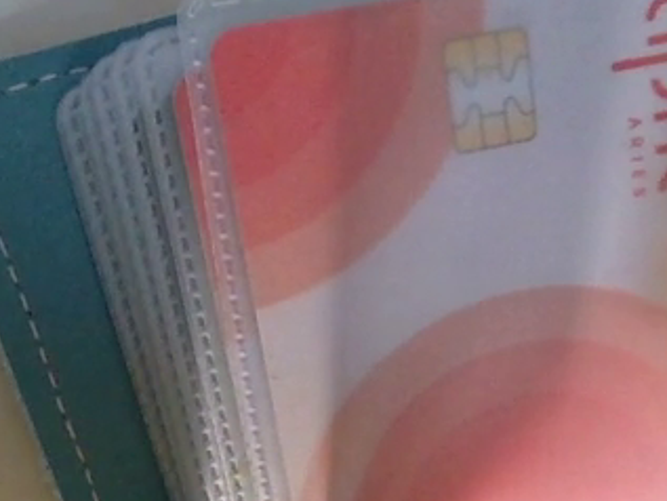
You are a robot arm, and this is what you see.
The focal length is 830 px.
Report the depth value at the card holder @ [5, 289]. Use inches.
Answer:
It's about 3.2 inches away.
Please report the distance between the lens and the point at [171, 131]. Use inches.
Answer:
The depth is 3.2 inches.
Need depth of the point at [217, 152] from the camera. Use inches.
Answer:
It's about 3.2 inches away.
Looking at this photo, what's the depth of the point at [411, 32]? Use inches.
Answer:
Close to 3.4 inches.
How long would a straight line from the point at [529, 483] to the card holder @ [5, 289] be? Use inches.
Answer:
I'd say 2.5 inches.
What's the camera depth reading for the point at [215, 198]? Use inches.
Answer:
Close to 3.2 inches.
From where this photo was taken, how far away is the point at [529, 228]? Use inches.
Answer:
Depth: 3.6 inches.
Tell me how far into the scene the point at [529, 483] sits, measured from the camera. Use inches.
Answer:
Maybe 3.9 inches.
